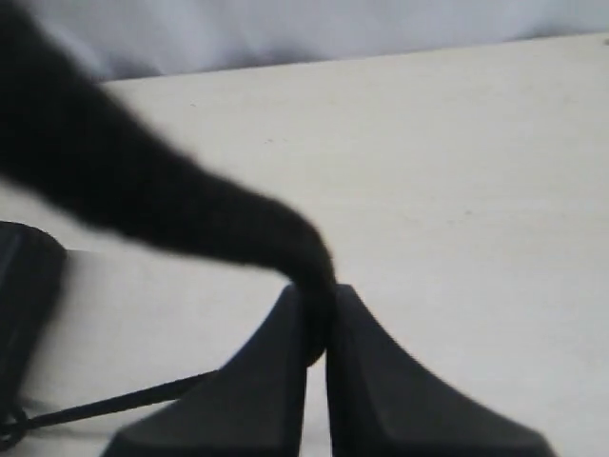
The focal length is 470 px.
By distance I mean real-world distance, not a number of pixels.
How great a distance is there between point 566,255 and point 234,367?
287 millimetres

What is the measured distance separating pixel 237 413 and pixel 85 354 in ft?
1.14

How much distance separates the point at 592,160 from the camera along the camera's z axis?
1.075 ft

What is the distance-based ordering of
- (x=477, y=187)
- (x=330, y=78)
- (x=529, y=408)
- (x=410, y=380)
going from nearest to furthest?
(x=410, y=380)
(x=529, y=408)
(x=477, y=187)
(x=330, y=78)

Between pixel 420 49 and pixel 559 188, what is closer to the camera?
pixel 559 188

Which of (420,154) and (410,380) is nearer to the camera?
(410,380)

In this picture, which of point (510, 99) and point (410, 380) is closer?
point (410, 380)

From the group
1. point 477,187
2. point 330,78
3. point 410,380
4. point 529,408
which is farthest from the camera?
point 330,78

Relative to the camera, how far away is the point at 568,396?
26.7cm

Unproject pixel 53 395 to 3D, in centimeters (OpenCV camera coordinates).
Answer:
(-18.5, 13.7, 35.1)

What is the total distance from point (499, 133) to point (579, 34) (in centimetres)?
11.4

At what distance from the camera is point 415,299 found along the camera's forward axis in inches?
12.39

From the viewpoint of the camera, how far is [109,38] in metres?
0.47

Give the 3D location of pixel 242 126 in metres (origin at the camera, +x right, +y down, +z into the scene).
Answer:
(-0.056, -0.078, 0.432)

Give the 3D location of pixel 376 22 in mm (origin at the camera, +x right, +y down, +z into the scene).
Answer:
(62, -160, 401)

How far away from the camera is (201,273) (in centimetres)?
36.8

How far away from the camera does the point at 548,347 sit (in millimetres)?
281

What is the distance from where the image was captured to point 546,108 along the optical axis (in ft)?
1.17

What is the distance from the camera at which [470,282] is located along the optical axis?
31.0 cm

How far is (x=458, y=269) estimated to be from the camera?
31.7 cm

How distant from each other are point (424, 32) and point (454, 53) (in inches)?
1.24

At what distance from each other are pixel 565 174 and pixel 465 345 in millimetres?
140

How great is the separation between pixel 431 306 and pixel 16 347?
0.29 metres
